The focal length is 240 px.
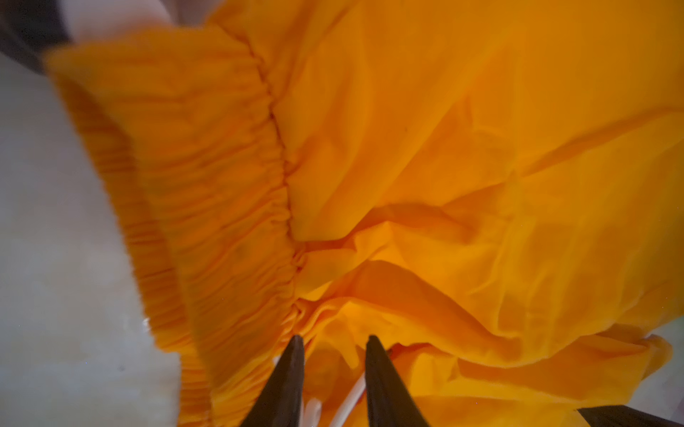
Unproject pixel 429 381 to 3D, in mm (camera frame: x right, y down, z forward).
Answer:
(55, 92, 139)

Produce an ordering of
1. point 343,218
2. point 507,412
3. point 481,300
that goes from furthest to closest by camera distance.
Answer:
1. point 507,412
2. point 481,300
3. point 343,218

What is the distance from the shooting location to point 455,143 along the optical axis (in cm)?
10.8

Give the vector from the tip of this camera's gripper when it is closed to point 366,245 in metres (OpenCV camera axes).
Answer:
(0.015, -0.037, 0.018)

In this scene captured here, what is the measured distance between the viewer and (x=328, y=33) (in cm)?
8.0

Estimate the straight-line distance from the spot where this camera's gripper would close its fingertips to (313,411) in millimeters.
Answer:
47

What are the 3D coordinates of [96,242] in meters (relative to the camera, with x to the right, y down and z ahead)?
(-0.093, 0.011, 0.093)

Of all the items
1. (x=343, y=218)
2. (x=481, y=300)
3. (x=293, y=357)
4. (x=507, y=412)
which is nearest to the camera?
(x=293, y=357)

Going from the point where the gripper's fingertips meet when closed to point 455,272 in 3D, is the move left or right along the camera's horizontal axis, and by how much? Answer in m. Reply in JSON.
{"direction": "right", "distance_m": 0.063}

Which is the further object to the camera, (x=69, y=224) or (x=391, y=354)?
(x=391, y=354)

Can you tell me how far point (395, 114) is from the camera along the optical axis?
9.3 cm

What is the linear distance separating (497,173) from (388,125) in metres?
0.060

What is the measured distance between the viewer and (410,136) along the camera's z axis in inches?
3.73

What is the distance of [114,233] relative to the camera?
94 mm

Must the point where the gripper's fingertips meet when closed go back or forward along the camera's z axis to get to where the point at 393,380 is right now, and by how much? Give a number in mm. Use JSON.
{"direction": "back", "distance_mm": 25}

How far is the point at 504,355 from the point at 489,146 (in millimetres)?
108

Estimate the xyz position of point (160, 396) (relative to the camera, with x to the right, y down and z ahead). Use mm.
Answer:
(-85, 84, 117)

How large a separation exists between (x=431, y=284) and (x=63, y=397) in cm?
17.4

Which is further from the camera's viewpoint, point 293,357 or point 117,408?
point 117,408

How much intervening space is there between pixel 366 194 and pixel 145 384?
0.437 ft

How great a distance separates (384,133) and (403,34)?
0.033 m

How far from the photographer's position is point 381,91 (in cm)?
9.2

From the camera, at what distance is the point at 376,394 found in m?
0.073

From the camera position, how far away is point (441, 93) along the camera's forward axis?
93 mm

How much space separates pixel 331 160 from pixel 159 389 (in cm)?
13.2

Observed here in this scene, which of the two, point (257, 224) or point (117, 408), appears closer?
point (257, 224)

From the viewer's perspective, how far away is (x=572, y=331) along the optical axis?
5.85 inches
